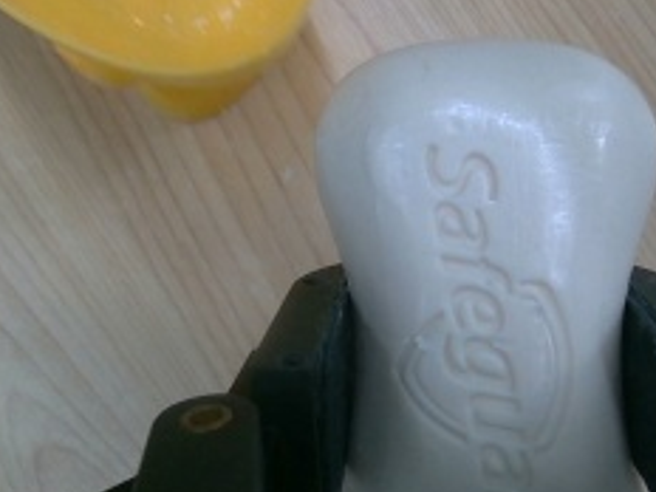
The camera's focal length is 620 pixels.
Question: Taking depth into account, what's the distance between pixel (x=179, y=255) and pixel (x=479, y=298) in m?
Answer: 0.116 meters

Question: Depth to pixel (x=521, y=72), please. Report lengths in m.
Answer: 0.074 meters

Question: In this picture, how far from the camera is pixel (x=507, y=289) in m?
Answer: 0.068 meters

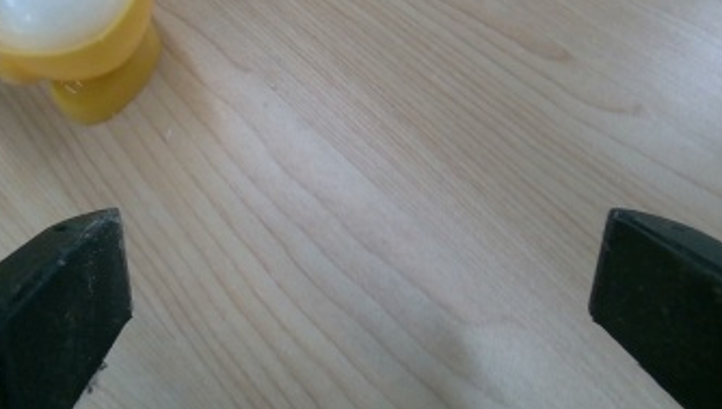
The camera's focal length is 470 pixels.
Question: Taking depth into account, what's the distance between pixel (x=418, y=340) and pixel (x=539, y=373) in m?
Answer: 0.038 meters

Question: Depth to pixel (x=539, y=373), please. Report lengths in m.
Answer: 0.152 meters

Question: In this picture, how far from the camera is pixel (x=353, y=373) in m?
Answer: 0.149 meters

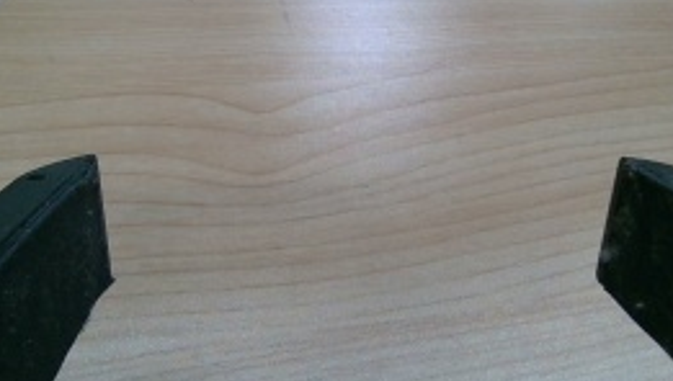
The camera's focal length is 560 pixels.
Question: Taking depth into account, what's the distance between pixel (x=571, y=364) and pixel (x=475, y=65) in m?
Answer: 0.117 meters

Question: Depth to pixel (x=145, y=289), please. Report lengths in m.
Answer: 0.149 meters

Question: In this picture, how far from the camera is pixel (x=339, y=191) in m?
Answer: 0.175 meters

